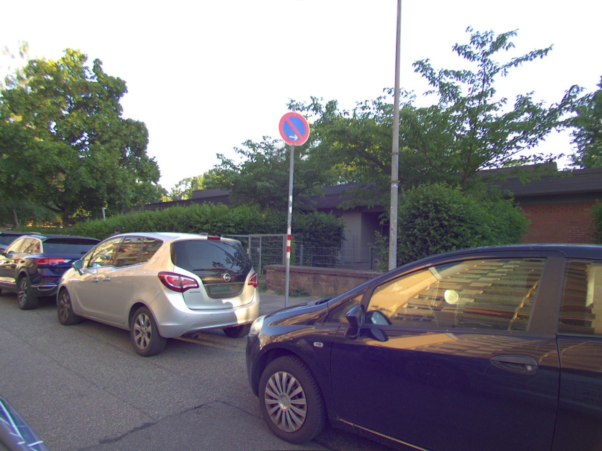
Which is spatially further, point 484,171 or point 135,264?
point 484,171

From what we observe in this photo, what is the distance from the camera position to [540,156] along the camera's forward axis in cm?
1004

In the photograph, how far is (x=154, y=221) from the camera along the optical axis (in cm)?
1466

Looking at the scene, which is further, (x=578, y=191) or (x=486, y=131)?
(x=578, y=191)

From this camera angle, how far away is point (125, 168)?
2282cm

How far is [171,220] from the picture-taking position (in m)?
14.2

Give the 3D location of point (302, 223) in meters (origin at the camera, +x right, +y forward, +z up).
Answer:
(0.06, 15.71, 0.06)

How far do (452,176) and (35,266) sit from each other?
997 cm

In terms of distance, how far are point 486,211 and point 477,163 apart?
2.90m

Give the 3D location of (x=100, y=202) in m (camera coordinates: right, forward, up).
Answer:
(-12.70, 23.81, 1.40)

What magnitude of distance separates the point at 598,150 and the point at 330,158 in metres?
41.2

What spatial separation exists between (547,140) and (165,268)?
9.48 m

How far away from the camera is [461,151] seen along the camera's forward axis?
446 inches

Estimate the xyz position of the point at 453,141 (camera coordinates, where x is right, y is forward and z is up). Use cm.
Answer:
(384, 946, 207)

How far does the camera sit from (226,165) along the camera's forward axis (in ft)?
55.8

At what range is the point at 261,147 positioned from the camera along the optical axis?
15.3 m

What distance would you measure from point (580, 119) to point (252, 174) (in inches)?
496

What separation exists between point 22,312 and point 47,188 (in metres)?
17.6

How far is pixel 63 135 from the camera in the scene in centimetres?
2207

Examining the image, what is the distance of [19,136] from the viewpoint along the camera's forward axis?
20379 millimetres

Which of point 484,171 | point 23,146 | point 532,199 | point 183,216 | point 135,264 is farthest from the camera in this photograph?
point 23,146

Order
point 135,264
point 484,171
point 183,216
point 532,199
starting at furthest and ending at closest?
point 532,199
point 183,216
point 484,171
point 135,264
